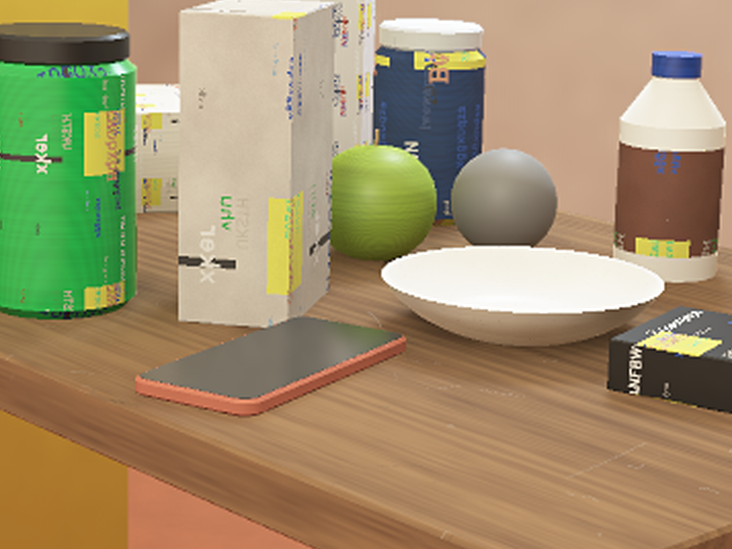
### quick check: the phone at pixel (269, 365) or the jar at pixel (431, 97) closer to cam?
The phone.

### Estimate the camera's range to the box at pixel (255, 160).
0.988 metres.

### What's the depth of the spot at pixel (402, 162) in this frame?
1.143 metres.

### What depth would a depth sensor at the camera report for the spot at pixel (25, 195)?
0.994 metres.

### Has the spot at pixel (273, 308) got more than 0.5 metres of space between it and the camera?
Yes.

### Is the spot at pixel (337, 136) further back in the scene than the spot at pixel (460, 320)?
Yes.

### What's the depth of the spot at pixel (85, 410) in this frame?
0.898 metres.

